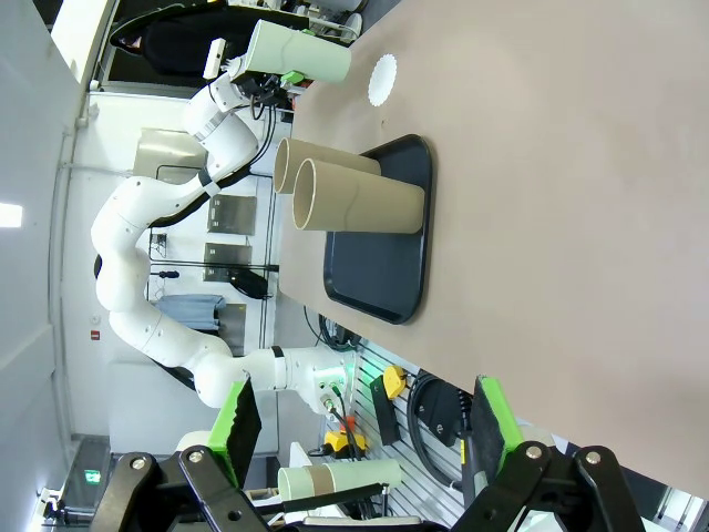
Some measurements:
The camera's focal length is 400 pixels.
Could you estimate how far point (281,304) is from the camera?
A: 632 cm
B: 436 cm
C: 301 cm
Answer: B
Work out how far point (65,43) is from the camera's viewpoint.
A: 92 cm
B: 159 cm
C: 274 cm
D: 472 cm
Answer: C
What is the distance between the camera and point (93,156)?
A: 759 cm
B: 358 cm
C: 169 cm
Answer: B
Which of the two, point (679,124) or point (424,202), is further from the camera?
A: point (424,202)
B: point (679,124)
Answer: A
How distant is point (246,251) from point (424,202)?
A: 1696 cm
B: 825 cm
C: 401 cm
Answer: C
400 cm: is point (176,30) farther than that from the camera?
A: Yes
B: No
Answer: B
Find the real distance, not the image one, between point (65,43) and point (93,156).
A: 244 cm
B: 72 cm
C: 132 cm
D: 450 cm
Answer: C
